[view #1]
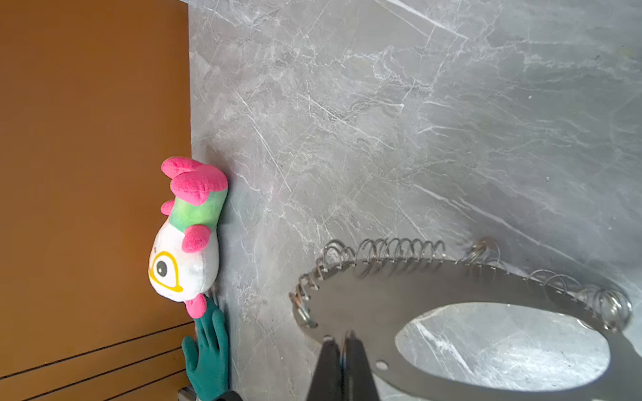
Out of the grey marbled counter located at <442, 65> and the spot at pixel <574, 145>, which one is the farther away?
the grey marbled counter located at <442, 65>
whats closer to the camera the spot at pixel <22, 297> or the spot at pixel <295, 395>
the spot at pixel <295, 395>
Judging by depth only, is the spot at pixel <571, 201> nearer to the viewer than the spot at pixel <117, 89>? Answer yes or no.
yes
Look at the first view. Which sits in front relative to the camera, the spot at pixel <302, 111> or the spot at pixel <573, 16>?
the spot at pixel <573, 16>
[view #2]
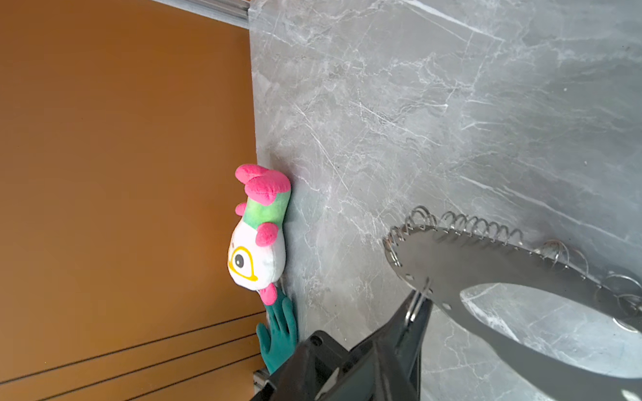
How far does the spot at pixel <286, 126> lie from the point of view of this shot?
56.2 cm
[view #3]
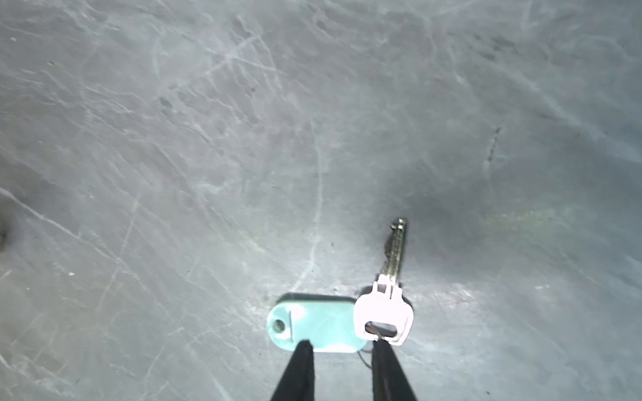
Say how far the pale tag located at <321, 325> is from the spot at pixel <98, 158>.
14.0 cm
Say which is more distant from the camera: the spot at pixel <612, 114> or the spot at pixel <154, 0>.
the spot at pixel <154, 0>
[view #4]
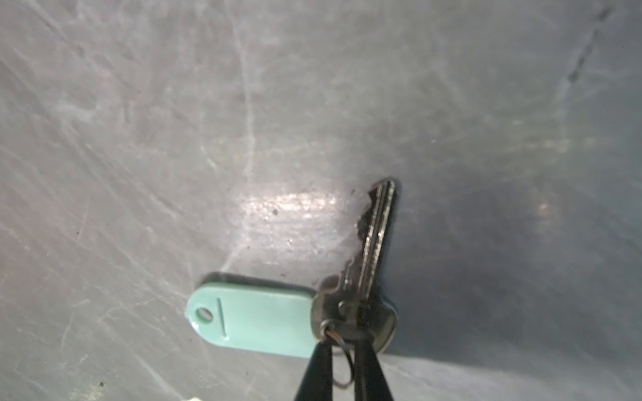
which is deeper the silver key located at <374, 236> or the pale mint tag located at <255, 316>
the pale mint tag
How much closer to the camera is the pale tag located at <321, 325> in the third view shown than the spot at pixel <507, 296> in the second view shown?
11.0 cm
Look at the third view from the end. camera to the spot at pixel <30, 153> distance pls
52.3 cm
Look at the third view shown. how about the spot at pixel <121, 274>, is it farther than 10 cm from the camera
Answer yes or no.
yes
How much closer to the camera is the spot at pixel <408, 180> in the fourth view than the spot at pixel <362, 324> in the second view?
33.6 cm
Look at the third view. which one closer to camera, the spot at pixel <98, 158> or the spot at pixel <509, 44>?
the spot at pixel <509, 44>
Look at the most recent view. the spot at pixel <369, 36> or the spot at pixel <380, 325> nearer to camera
the spot at pixel <369, 36>
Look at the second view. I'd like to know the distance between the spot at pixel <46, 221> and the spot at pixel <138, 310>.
19.0 cm
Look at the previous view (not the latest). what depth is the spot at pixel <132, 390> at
20.2 cm
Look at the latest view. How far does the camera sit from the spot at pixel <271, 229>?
9.5 cm
